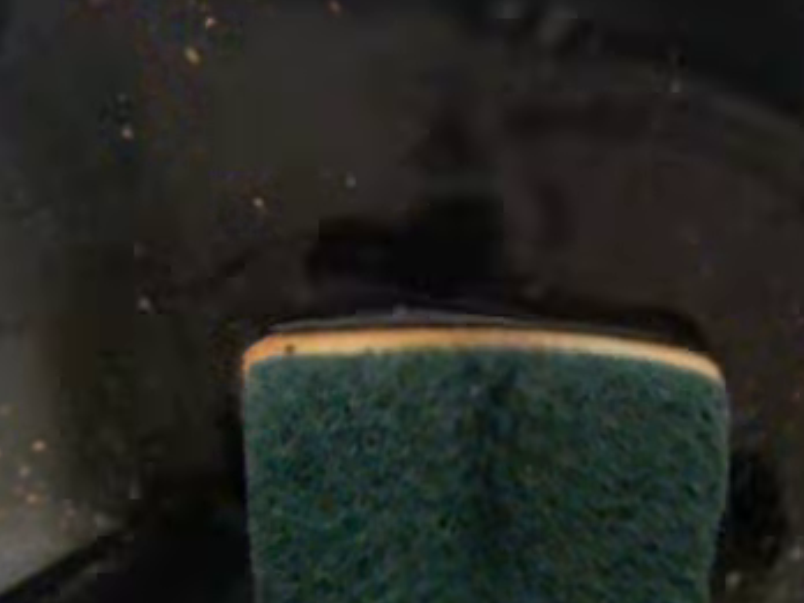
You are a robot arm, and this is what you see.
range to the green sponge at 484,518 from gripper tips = 0.2 in
